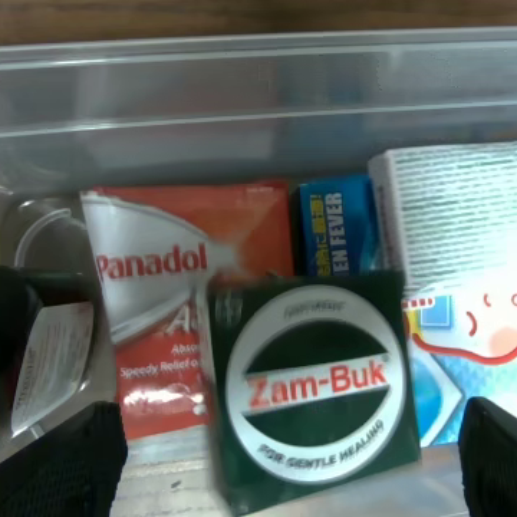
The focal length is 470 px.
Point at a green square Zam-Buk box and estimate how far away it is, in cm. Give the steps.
Location: (308, 352)
Opposite edges: (214, 402), (410, 381)
Size in the image = sqrt((410 - 214)^2 + (402 - 381)^2) = 197 px
Physical size ≈ 6.0 cm
Distance from the camera = focal length * physical size / size in the image = 470 * 6.0 / 197 = 14.3 cm
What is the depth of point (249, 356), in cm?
13.0
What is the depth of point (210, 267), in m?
0.152
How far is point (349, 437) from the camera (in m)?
0.137
